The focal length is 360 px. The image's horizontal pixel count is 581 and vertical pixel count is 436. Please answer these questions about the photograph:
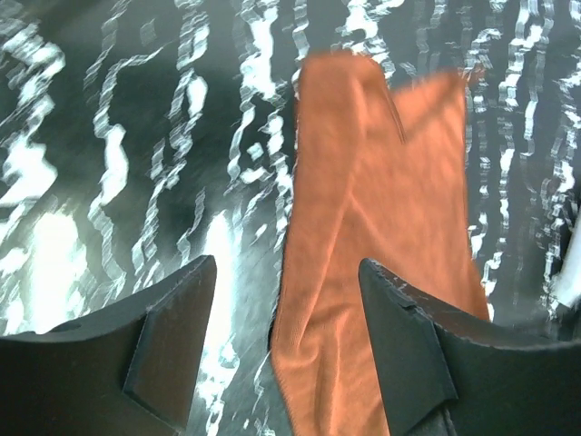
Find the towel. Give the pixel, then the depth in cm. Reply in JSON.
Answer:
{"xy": [382, 218], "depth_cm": 35.7}

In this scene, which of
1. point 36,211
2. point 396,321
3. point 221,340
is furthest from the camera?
point 221,340

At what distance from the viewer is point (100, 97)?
25.4 centimetres

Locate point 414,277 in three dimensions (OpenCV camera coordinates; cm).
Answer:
(13.1, 6.0, 37.8)

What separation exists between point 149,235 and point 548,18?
0.54m

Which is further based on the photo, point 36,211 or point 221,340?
point 221,340

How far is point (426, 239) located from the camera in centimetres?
38.1

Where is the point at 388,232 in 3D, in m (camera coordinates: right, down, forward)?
(0.099, 0.012, 0.361)

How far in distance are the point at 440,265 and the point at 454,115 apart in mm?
167

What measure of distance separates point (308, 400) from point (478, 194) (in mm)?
297

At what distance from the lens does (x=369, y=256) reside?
0.35 metres

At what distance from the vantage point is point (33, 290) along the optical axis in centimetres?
24.5

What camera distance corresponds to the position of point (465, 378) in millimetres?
60

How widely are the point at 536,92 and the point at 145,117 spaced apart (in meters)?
0.46

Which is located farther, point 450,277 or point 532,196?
point 532,196

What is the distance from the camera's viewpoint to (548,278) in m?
0.48

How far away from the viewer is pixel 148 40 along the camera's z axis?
0.864 feet

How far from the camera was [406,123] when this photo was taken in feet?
1.19
